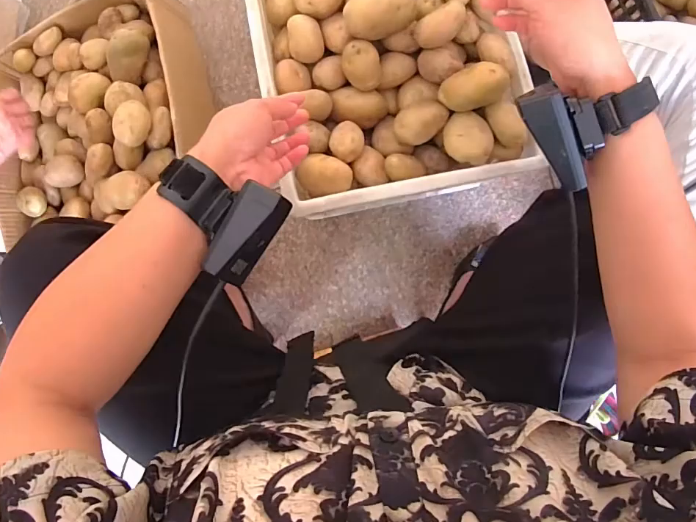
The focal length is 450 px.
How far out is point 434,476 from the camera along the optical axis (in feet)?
0.721

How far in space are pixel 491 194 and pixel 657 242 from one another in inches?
21.10

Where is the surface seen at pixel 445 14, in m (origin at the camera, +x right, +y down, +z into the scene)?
(0.109, -0.271, 0.440)

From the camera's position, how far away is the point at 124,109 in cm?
50.6

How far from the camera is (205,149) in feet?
1.005

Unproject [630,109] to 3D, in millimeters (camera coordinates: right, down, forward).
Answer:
(176, -91, 230)

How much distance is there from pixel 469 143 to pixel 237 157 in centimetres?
28.1

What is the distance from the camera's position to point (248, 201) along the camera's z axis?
0.952ft

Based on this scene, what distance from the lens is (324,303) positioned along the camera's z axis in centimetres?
76.5

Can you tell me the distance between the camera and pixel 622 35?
42.5 centimetres

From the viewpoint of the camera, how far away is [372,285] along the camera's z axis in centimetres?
77.2

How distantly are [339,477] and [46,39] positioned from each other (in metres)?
0.738

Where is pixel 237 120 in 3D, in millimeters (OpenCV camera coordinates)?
(-83, -105, 323)

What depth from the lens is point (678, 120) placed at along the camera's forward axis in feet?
1.234

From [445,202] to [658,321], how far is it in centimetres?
53.3

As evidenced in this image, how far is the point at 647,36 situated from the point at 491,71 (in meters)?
0.210

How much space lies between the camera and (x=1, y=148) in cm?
45.0
